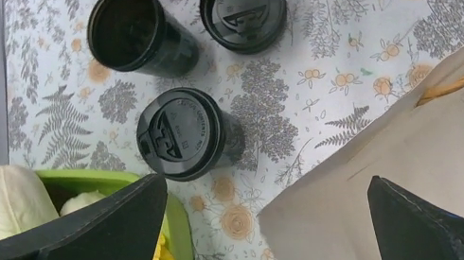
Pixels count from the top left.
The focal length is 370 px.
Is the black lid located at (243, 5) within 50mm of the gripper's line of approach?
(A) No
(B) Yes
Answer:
A
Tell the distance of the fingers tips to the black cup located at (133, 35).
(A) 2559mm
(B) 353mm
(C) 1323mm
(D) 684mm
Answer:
B
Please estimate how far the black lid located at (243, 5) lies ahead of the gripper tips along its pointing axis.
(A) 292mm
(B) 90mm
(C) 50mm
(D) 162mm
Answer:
A
